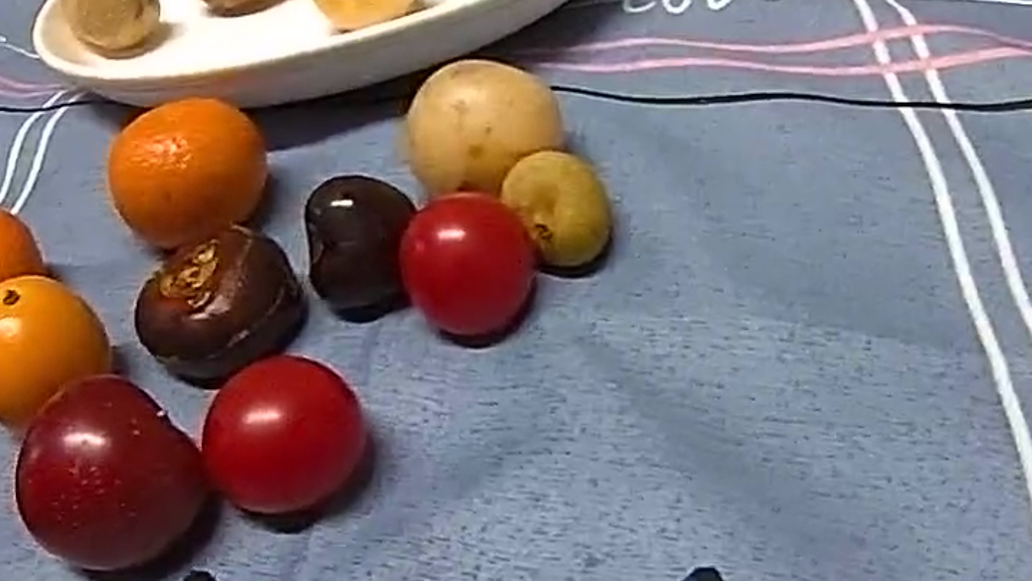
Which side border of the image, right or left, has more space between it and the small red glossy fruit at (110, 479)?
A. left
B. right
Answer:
B
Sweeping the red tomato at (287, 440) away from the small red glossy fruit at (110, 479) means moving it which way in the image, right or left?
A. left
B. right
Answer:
B
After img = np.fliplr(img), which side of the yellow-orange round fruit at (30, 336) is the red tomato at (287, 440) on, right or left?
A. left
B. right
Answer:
A
